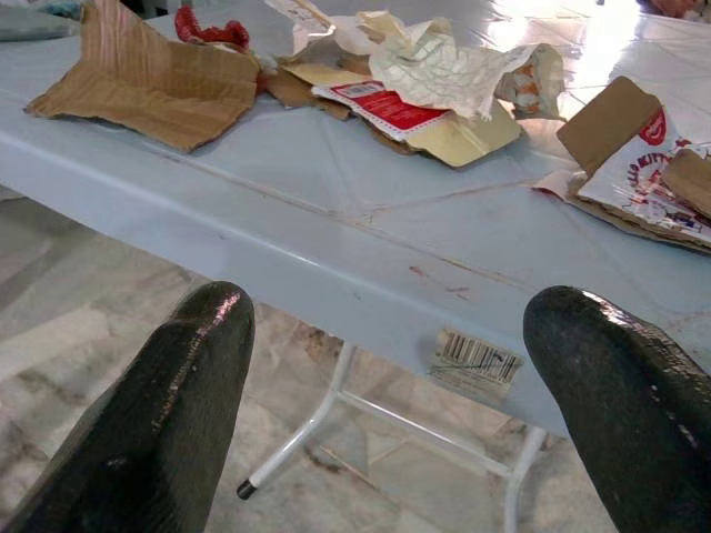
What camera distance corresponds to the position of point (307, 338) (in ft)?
3.424

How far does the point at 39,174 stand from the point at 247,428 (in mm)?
757

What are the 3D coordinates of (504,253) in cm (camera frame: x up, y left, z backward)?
(0.5, -6.7, -20.7)

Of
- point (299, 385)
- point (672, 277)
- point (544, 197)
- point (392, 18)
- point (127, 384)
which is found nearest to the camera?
point (127, 384)

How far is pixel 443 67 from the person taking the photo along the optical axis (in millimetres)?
303

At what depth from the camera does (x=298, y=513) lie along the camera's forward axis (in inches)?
31.76

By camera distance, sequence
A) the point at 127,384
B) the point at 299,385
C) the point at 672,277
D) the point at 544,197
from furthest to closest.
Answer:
the point at 299,385 > the point at 544,197 > the point at 672,277 > the point at 127,384

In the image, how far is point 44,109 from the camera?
0.254 meters

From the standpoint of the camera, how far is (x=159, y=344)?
0.070 meters

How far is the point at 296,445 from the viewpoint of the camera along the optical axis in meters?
0.831

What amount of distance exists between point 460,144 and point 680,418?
0.221 metres

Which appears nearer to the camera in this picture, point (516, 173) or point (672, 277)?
point (672, 277)

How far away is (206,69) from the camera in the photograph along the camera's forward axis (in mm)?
259

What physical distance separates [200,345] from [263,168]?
183 millimetres

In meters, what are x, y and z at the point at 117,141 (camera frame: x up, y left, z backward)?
(0.068, 0.132, -0.245)

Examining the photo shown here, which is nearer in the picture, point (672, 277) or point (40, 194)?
point (672, 277)

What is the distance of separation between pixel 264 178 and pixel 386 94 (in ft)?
0.364

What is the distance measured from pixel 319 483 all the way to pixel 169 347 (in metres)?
0.868

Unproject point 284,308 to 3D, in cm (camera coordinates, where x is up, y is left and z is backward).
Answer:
(-2.0, 3.4, -20.8)

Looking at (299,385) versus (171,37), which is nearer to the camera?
(171,37)

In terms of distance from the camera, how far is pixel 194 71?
0.260 meters

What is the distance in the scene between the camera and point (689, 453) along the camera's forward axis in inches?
2.32

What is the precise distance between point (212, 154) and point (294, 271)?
0.097 meters
